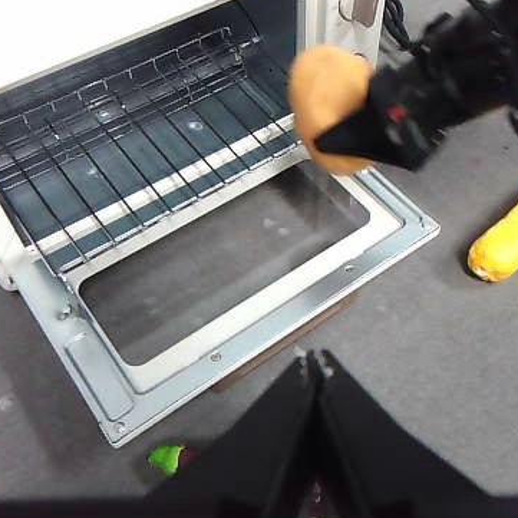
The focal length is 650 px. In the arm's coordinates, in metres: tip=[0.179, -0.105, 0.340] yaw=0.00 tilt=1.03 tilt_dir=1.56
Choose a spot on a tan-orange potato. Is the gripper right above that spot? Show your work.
Tan-orange potato: at (329, 106)
Going straight down, the gripper lands: below the image
Gap right in the image ≈ 0.010 m
Gap up in the image ≈ 0.265 m
Image right, in the arm's axes = (cos(yaw), sin(yaw)) = (cos(0.00), sin(0.00)) = (1.000, 0.000)
Image up, in the arm's axes = (-sin(yaw), cos(yaw)) = (0.000, 1.000)
Move = gap right × image right + gap up × image up = 0.010 × (1.000, 0.000) + 0.265 × (0.000, 1.000) = (0.010, 0.265) m
New position = tip + move = (0.179, -0.105) + (0.010, 0.265) = (0.189, 0.160) m
Length of the move = √(0.010² + 0.265²) = 0.265 m
Lined up (within 0.02 m)? 0.265 ≥ 0.02, so no
